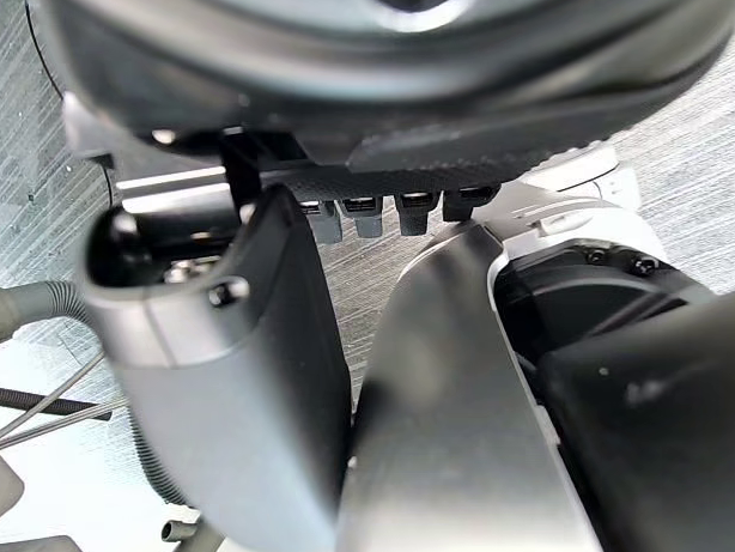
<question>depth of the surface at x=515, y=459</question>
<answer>~2 in</answer>
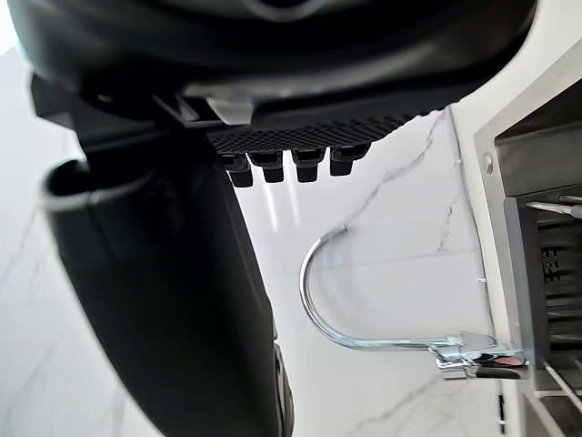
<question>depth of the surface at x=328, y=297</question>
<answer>~21 in</answer>
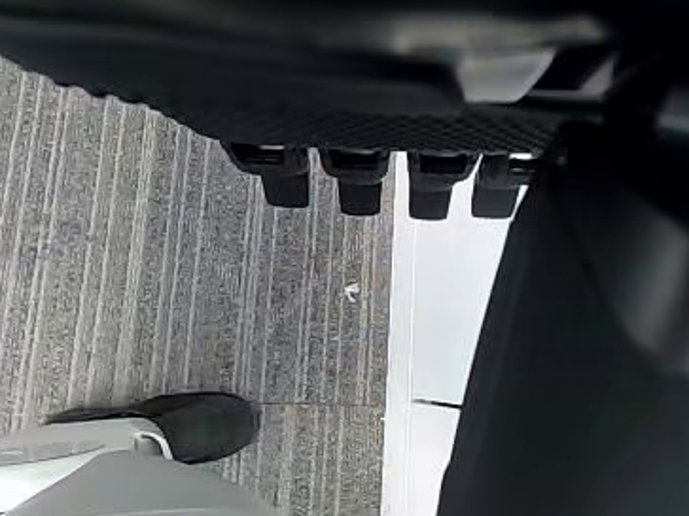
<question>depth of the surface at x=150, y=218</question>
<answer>~25 in</answer>
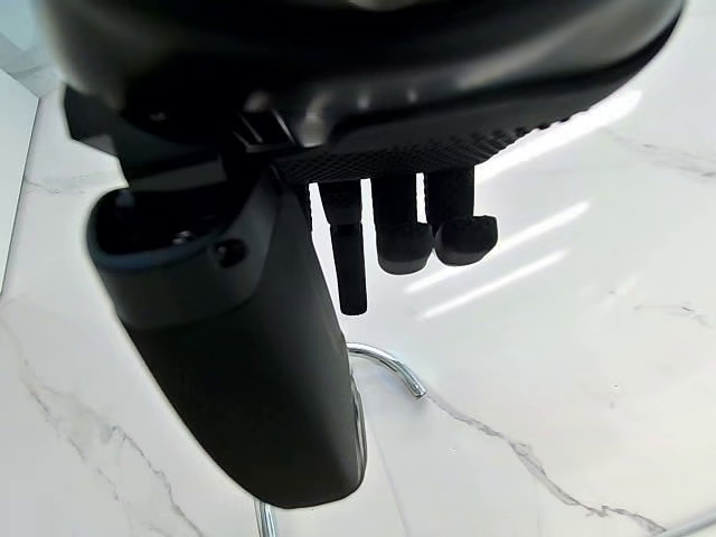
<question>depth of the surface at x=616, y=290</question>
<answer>~16 in</answer>
